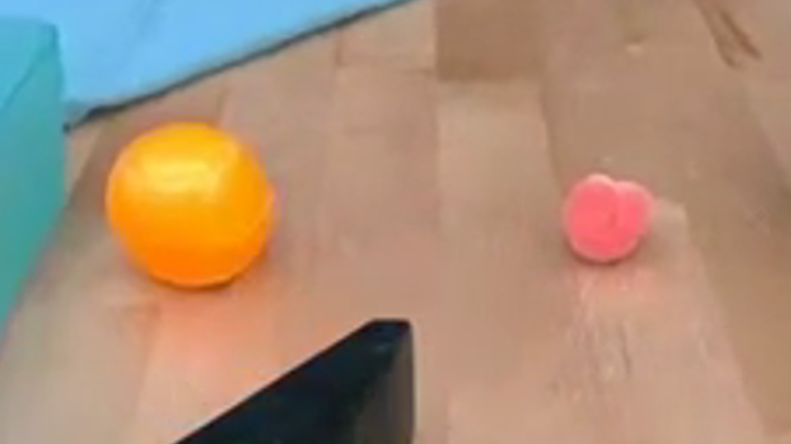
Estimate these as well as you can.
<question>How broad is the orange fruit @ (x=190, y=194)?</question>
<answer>Probably around 5.4 cm.</answer>
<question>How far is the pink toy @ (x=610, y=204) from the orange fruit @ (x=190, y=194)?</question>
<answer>Looks like 14.3 cm.</answer>
